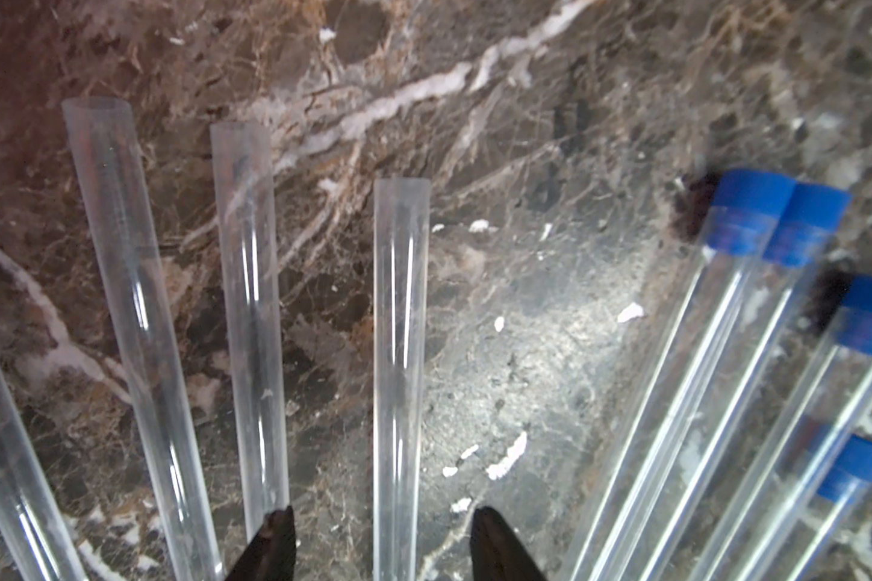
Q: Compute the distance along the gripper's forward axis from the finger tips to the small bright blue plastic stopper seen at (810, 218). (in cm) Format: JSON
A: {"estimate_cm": 4.1}
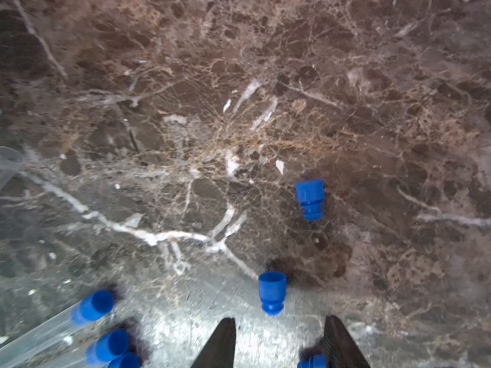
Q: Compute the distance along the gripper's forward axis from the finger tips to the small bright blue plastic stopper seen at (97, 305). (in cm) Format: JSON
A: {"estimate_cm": 3.7}
